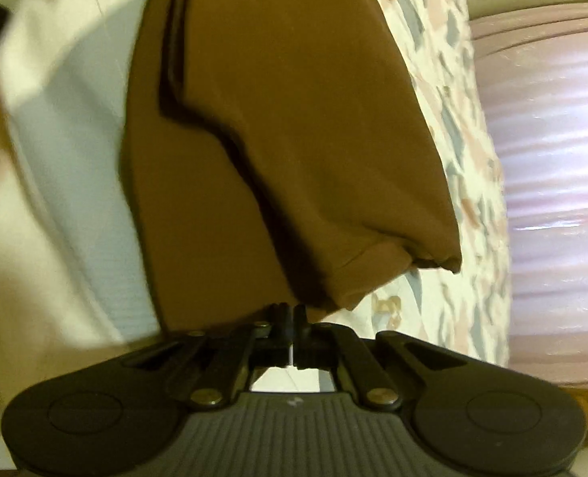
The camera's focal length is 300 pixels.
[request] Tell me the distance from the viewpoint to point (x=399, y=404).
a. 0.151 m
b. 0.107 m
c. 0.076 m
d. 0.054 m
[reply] d. 0.054 m
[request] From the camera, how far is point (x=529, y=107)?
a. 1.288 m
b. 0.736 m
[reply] a. 1.288 m
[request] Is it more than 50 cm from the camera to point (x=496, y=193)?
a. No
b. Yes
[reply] b. Yes
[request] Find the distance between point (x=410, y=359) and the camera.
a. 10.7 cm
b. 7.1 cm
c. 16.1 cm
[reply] b. 7.1 cm
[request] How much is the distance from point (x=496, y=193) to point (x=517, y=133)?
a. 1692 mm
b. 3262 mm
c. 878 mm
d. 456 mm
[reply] c. 878 mm
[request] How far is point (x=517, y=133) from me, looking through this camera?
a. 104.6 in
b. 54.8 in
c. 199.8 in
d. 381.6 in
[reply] b. 54.8 in
